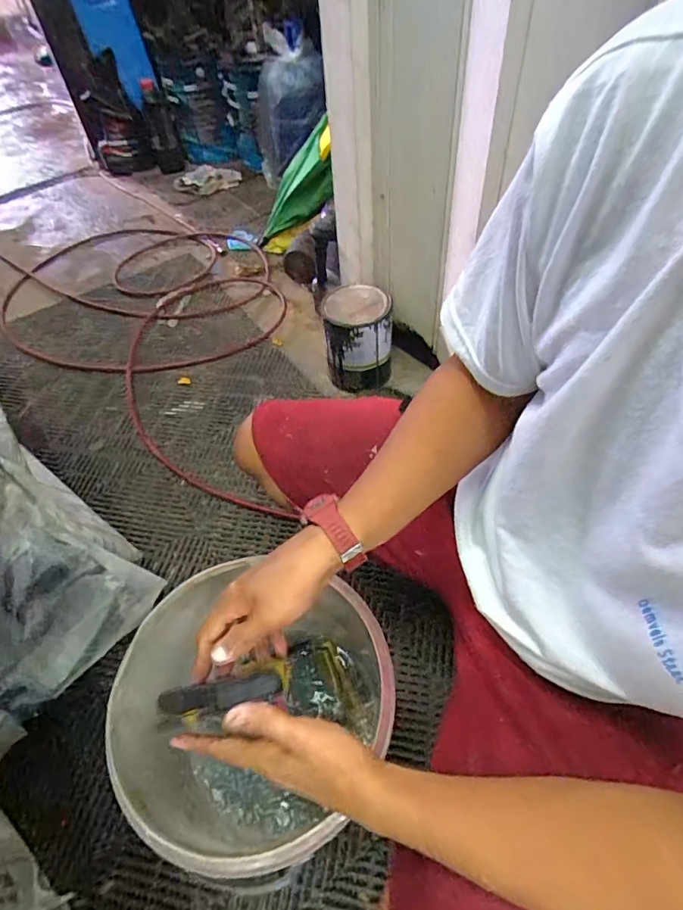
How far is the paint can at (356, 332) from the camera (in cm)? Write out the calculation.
Edge pixels: (355, 284), (359, 392)
Physical size: about 26.2 cm
Apparent size = sqrt((359 - 355)^2 + (392 - 284)^2) = 108 px
Focal length: about 490 px
Distance from the camera = focal length * physical size / apparent size = 490 * 26.2 / 108 = 118.9 cm
